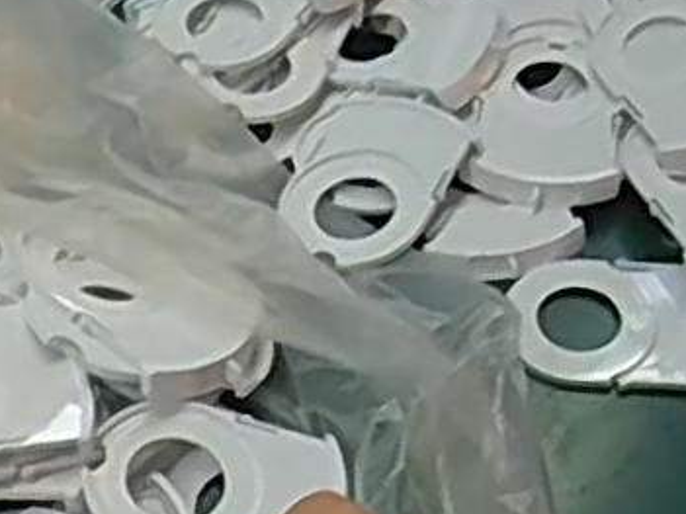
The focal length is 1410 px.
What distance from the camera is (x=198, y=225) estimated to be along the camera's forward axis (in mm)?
485

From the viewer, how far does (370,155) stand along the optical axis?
1.703ft

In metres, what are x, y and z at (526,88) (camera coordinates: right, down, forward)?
(0.073, -0.066, 0.558)

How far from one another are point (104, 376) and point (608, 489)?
16.3cm

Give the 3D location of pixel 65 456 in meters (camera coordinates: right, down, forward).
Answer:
(-0.081, 0.059, 0.421)

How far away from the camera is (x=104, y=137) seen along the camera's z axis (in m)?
0.506

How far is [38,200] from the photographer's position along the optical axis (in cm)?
48.1

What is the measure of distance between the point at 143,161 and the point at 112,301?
0.223 feet

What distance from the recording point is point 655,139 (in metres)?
0.520

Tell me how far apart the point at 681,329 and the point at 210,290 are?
0.161 metres

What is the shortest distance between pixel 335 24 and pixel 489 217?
0.354 feet

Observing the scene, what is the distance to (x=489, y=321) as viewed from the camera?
1.473ft

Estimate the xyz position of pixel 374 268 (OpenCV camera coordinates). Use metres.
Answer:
(0.011, 0.004, 0.488)

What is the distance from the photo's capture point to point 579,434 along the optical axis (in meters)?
0.456

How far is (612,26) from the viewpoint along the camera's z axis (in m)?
0.550

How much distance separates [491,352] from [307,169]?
0.117m

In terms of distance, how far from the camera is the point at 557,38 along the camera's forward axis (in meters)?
0.562
